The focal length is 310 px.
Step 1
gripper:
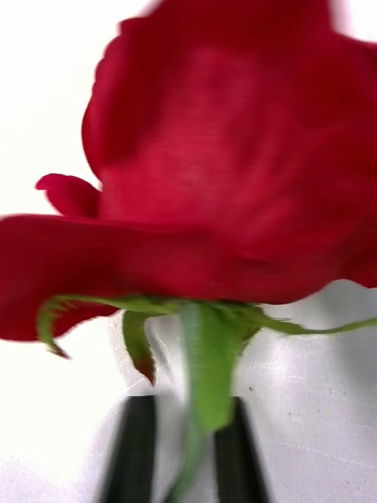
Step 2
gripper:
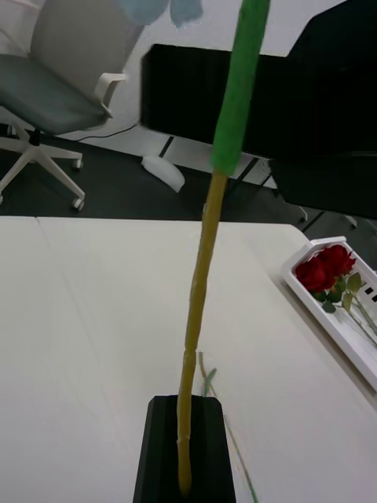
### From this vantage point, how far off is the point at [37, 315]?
358 millimetres

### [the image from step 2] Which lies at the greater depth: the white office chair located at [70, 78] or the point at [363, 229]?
the point at [363, 229]

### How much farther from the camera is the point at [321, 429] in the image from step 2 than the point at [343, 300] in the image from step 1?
367 millimetres

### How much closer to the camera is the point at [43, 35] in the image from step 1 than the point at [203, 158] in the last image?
2643 millimetres

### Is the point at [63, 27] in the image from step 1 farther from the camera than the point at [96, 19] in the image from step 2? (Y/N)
N

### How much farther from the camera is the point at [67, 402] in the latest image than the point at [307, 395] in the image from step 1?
206 millimetres

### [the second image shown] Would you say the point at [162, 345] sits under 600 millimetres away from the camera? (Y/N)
Y

